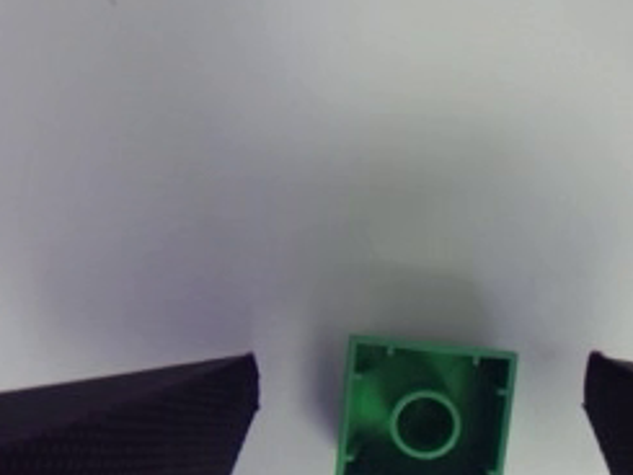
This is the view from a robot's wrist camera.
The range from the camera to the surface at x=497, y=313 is 12.6 cm.
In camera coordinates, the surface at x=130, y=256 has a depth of 14.5 cm.
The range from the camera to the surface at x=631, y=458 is 8.2 cm.
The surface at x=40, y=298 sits 14.9 cm from the camera.
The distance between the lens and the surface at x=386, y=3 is 14.1 cm.
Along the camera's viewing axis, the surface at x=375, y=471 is 11.1 cm out.
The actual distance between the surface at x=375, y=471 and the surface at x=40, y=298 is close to 10.0 cm.
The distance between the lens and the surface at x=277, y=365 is 13.4 cm.
